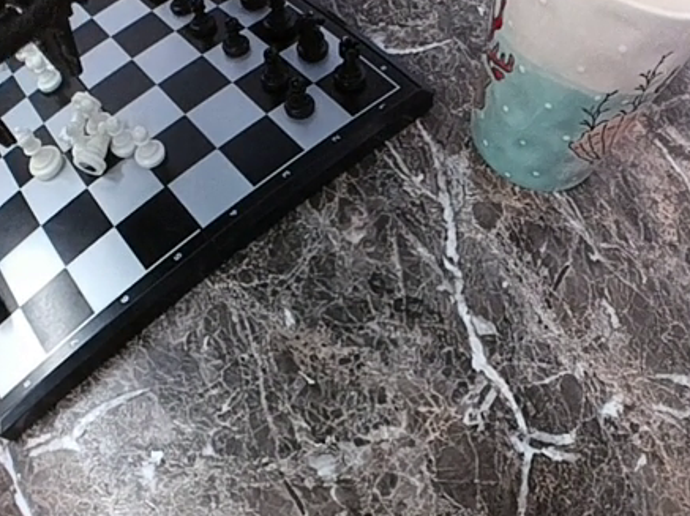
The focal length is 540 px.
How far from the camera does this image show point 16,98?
0.288 m

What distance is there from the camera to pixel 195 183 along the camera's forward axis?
10.19 inches

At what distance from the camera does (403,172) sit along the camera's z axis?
0.279 m

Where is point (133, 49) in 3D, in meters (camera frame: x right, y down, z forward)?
(-0.128, -0.129, 0.299)

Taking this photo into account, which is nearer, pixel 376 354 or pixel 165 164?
pixel 376 354

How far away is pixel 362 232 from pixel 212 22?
15.9 cm

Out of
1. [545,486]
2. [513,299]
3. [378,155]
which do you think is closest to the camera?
[545,486]

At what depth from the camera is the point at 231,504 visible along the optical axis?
0.702 feet

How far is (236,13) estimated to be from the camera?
0.308 meters

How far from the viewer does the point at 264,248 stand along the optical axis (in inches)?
10.33

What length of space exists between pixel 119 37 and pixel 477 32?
0.743 ft

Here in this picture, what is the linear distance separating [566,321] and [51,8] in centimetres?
24.1

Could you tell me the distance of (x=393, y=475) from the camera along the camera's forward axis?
0.219 meters

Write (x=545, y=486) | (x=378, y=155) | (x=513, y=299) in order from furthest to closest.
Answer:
(x=378, y=155) → (x=513, y=299) → (x=545, y=486)

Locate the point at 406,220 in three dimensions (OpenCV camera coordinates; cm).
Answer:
(3.0, -1.9, 26.8)

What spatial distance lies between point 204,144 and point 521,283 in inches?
6.81

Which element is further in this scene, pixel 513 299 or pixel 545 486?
pixel 513 299

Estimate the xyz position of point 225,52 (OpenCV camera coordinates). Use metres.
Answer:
(-0.068, -0.118, 0.291)

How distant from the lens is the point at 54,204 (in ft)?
0.841

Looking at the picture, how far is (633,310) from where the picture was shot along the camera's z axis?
248mm

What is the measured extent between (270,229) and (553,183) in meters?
0.146

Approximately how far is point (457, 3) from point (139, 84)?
21.0 cm

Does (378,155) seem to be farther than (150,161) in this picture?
Yes
